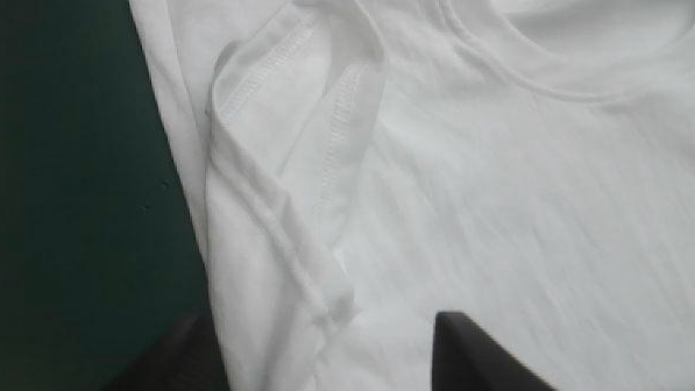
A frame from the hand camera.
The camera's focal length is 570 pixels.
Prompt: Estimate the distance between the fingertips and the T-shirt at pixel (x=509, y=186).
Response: About 19.9 cm.

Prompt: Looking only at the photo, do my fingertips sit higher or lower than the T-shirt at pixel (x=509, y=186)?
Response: Lower.

